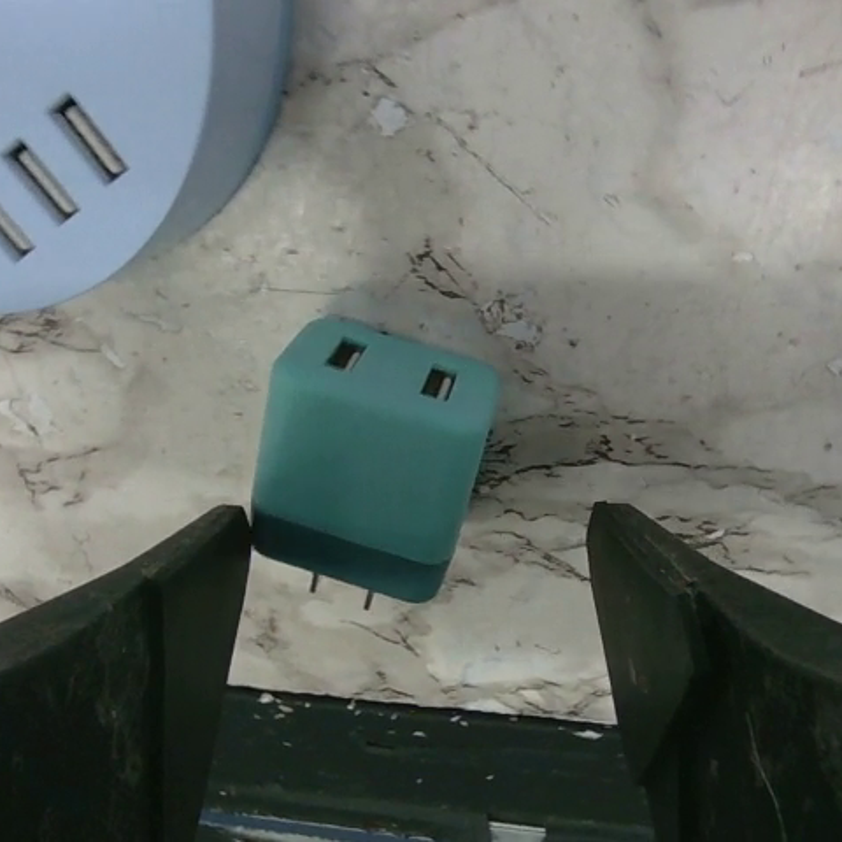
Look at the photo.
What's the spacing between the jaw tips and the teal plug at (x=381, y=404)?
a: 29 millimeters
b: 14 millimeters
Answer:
a
